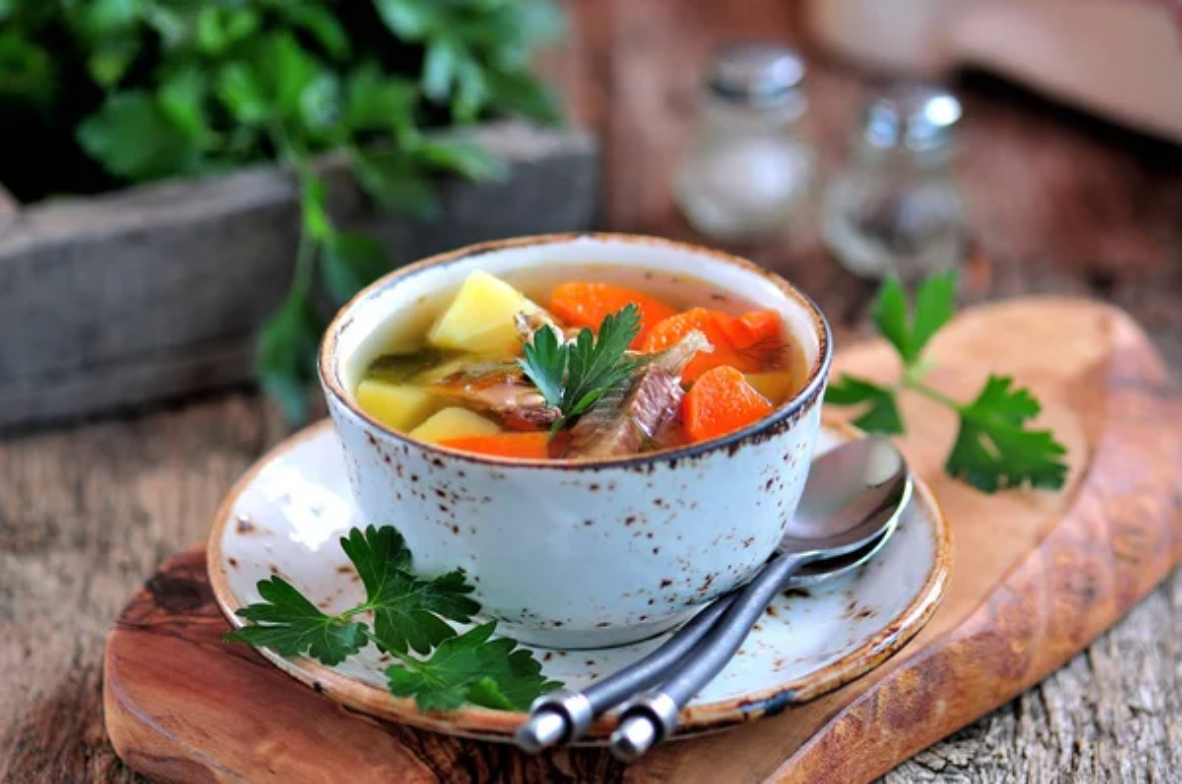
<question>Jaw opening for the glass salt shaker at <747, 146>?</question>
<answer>My estimate is 0.045 m.</answer>
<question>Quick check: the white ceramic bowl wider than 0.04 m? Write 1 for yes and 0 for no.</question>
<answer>1</answer>
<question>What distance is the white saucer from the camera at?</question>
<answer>0.461 m from the camera.</answer>
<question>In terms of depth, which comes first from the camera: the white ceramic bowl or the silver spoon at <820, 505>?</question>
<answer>The nearer one is the white ceramic bowl.</answer>
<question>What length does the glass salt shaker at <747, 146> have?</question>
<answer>About 0.073 m.</answer>
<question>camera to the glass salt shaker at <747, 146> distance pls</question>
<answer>0.826 m, roughly.</answer>
